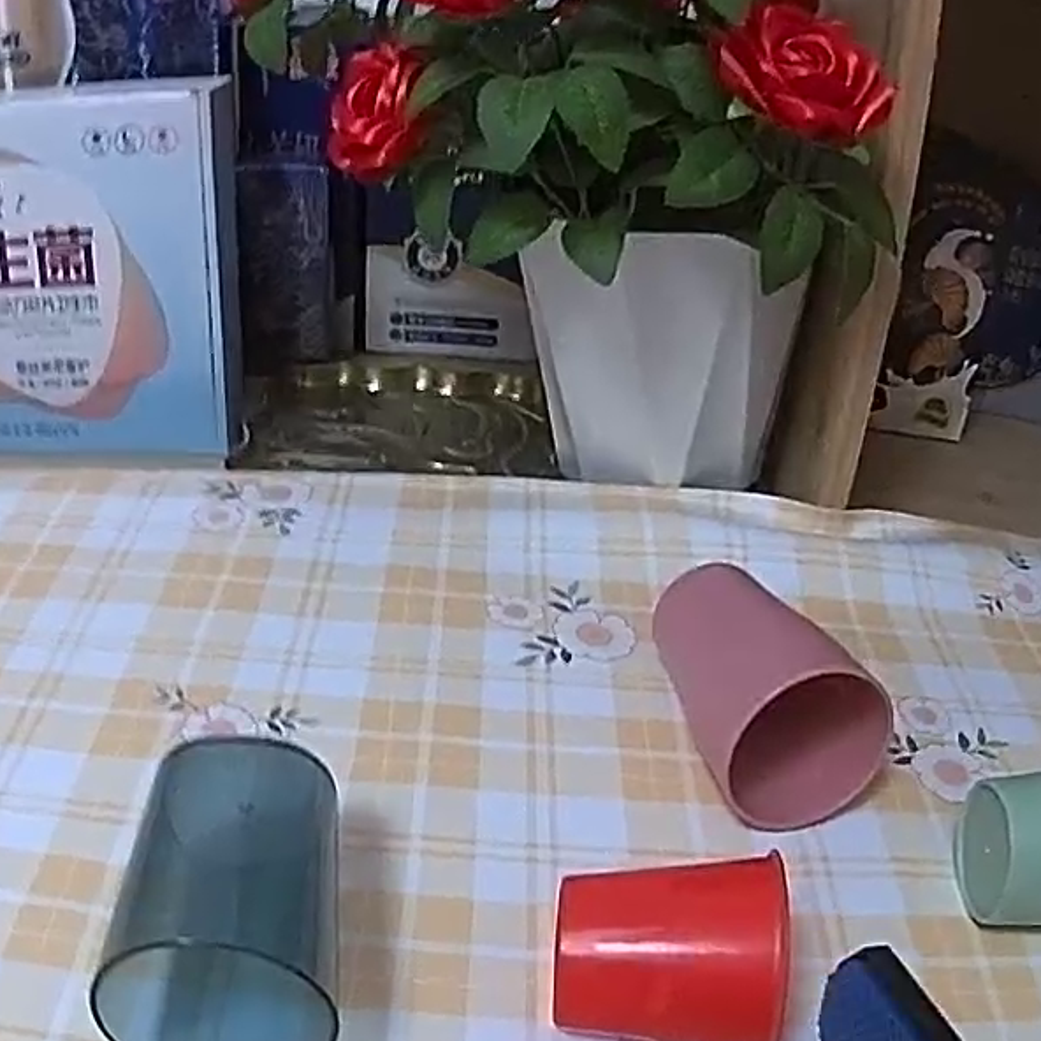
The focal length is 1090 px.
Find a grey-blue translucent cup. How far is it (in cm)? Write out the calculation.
Location: (213, 985)
Edges: (115, 911), (336, 911)
Size in the image = 336 − 115 = 221 px
Actual size ≈ 6.2 cm
Depth = focal length × actual size / size in the image = 1090 × 6.2 / 221 = 30.6 cm
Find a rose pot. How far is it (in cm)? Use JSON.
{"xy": [663, 366], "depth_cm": 53.7}
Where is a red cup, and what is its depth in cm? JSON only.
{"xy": [672, 953], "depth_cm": 28.6}
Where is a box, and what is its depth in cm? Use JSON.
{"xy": [29, 271], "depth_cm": 61.2}
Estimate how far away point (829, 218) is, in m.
0.427
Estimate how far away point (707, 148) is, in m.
0.422
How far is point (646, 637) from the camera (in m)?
0.491
